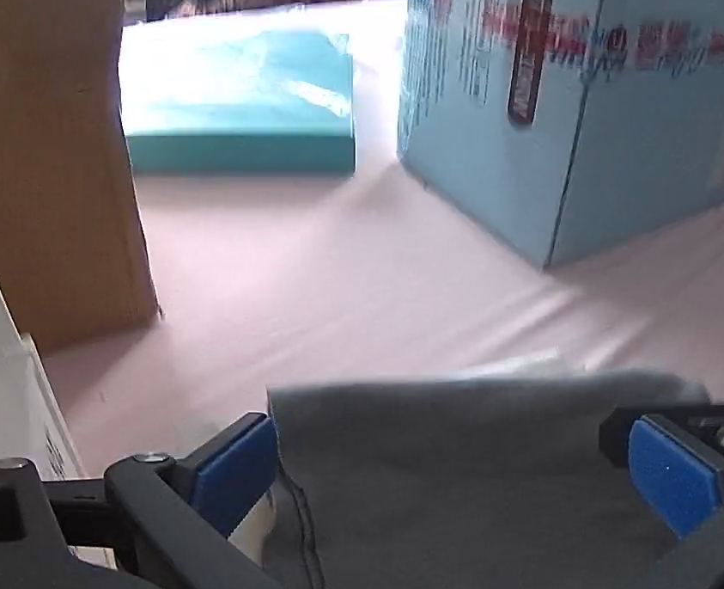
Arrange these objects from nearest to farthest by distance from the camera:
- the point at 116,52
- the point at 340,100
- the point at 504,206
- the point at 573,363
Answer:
1. the point at 116,52
2. the point at 573,363
3. the point at 504,206
4. the point at 340,100

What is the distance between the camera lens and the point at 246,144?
45.8 cm

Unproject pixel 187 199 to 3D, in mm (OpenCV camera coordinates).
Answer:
(-123, -65, 436)

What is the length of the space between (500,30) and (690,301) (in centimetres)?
20.0

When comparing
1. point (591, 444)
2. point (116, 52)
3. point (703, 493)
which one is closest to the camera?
point (703, 493)

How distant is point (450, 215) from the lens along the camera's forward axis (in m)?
0.431

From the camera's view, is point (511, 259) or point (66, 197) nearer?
point (66, 197)

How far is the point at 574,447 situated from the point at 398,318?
0.156 meters

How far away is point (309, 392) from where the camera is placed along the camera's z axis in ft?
0.631

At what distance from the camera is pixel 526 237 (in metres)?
0.382

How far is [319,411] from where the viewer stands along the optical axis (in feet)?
0.628

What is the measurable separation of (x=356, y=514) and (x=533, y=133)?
9.67 inches

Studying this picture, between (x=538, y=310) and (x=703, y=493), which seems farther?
(x=538, y=310)

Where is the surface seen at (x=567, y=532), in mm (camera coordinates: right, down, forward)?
(64, 78, 191)

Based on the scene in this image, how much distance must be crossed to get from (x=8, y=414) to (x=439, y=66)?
0.333m

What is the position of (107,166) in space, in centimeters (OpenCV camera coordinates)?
(-11.4, -5.5, 26.5)

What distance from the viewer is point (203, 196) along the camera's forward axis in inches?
17.33

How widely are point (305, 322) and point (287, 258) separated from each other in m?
0.061

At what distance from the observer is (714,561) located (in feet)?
0.212

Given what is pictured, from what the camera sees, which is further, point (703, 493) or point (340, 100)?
point (340, 100)

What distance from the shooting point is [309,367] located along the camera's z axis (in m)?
0.310

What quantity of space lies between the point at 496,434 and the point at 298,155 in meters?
0.316

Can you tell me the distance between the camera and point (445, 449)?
0.649ft
